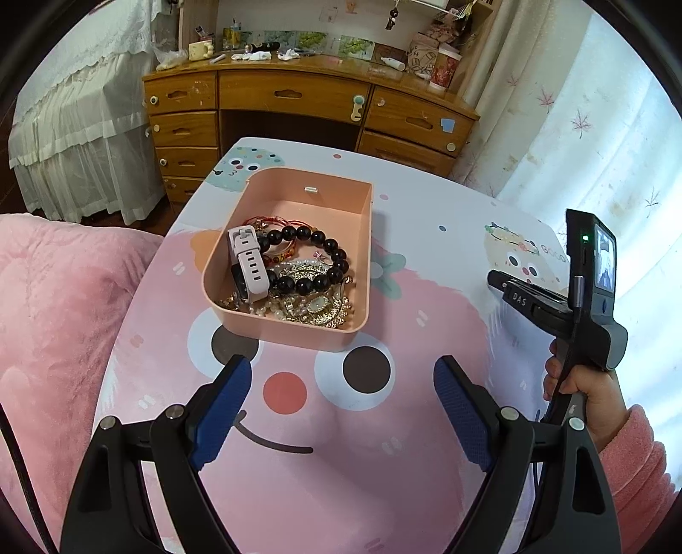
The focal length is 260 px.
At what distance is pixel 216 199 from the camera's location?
0.940 ft

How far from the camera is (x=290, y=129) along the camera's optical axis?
2.475 ft

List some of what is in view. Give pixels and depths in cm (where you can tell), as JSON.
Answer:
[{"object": "pink blanket", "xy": [56, 307]}, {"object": "cartoon-print table", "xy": [426, 222], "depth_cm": 33.1}, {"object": "black bead bracelet", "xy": [316, 260]}, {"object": "pink open box", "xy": [367, 239], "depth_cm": 23.7}, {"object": "curtain", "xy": [576, 128]}, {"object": "white watch", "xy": [249, 264], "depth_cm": 17.9}]

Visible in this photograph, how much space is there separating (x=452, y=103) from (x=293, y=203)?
0.682 m

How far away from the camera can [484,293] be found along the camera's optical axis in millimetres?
284

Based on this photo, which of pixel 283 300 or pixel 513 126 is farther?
pixel 513 126

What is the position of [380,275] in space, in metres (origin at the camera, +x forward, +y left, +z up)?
(0.268, -0.042, 0.014)

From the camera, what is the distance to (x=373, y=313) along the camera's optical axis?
0.243m

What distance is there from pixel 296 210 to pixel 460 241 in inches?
8.63

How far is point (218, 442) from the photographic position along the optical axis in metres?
0.074

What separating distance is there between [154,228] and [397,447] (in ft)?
4.327

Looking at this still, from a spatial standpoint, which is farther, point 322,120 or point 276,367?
point 322,120

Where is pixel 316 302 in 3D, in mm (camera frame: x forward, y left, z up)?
(218, 20, -11)

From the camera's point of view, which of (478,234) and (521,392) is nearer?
(521,392)

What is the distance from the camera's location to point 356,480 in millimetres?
161

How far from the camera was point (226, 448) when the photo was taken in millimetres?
157

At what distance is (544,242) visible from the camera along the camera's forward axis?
393mm

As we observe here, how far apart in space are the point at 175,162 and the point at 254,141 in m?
0.765
